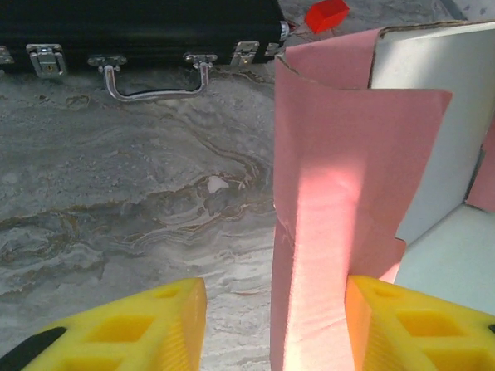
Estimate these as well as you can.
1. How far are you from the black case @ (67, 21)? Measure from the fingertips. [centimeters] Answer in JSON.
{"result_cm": 30.7}
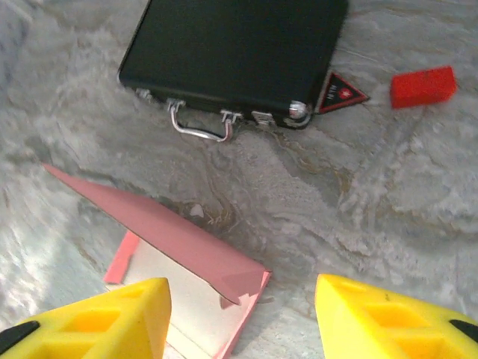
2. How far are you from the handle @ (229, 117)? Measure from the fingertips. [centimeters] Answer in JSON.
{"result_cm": 32.2}
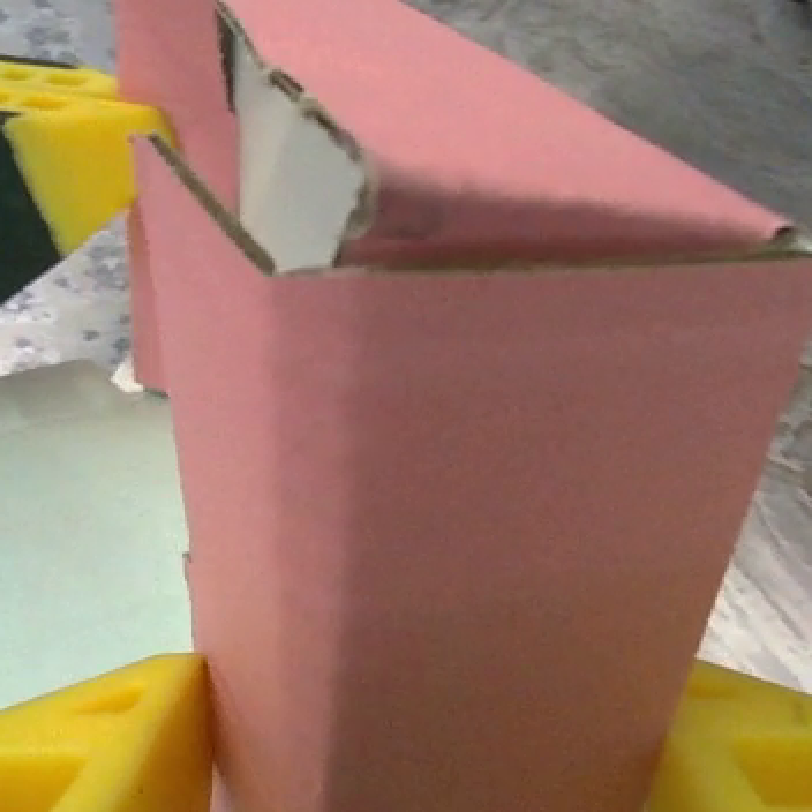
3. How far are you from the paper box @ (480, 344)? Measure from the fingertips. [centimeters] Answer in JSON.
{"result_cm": 5.6}
